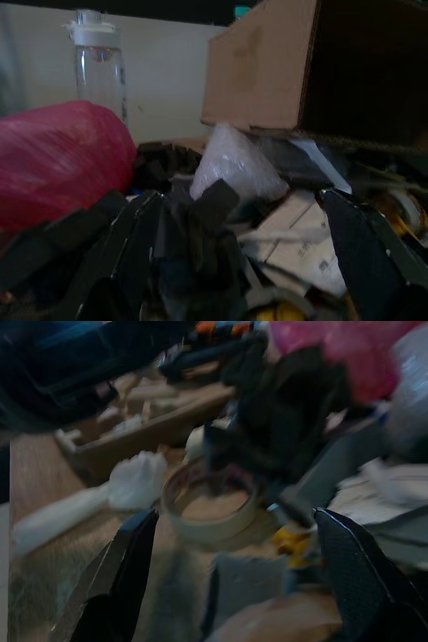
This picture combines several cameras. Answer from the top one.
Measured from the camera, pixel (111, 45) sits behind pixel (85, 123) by 97 millimeters.
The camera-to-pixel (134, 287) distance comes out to 74 millimeters.
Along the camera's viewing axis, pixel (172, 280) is 159 millimeters out.
